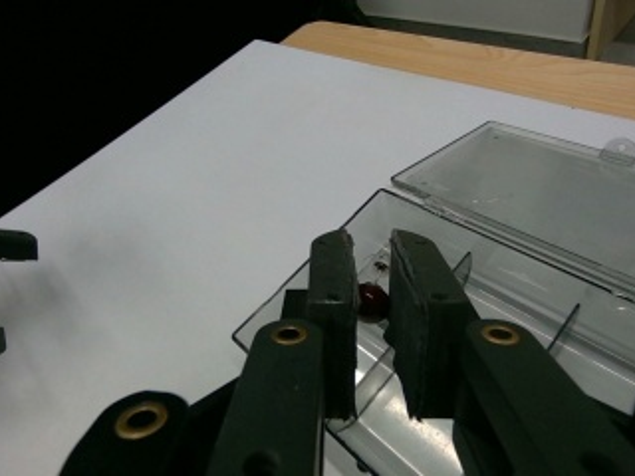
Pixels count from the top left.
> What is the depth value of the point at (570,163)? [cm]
Approximately 27.8 cm.
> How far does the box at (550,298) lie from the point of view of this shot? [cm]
Looks like 21.2 cm.
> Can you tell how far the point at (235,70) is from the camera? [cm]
The point at (235,70) sits about 52.3 cm away.
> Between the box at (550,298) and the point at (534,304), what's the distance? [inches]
I get 0.6 in.
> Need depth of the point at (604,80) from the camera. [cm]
I'd estimate 35.3 cm.
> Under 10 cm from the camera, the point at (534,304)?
no
